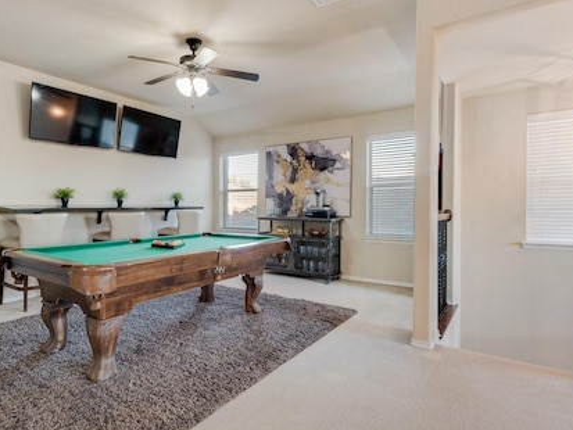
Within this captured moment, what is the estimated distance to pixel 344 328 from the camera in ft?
10.8

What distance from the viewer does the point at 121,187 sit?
16.0 ft

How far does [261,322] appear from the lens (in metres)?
3.26

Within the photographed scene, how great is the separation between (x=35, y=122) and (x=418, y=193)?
13.8ft

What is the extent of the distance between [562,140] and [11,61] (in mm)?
6389

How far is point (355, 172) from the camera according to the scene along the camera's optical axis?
5.40 meters

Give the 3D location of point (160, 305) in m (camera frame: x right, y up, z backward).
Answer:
(-1.39, -0.98, -3.62)

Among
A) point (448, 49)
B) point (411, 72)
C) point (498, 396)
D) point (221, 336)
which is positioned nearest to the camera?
point (498, 396)

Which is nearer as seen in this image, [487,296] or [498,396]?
[498,396]

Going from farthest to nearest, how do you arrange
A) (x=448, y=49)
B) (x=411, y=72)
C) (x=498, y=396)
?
(x=411, y=72), (x=448, y=49), (x=498, y=396)

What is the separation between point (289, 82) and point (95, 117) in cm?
267

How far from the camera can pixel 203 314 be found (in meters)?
3.42

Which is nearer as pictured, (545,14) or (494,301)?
(545,14)

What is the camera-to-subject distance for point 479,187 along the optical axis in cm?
482

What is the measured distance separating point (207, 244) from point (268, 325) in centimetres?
92

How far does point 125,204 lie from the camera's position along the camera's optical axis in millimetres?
4933

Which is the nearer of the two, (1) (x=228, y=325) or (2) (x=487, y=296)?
(1) (x=228, y=325)

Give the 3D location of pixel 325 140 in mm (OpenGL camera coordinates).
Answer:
(559, 1176, -5596)

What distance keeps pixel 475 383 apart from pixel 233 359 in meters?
1.56

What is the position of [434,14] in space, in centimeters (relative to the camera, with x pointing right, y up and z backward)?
(109, 153, -279)

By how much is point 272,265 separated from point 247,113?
2543mm

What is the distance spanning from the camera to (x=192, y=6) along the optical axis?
272 cm

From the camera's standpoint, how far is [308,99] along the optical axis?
517 centimetres
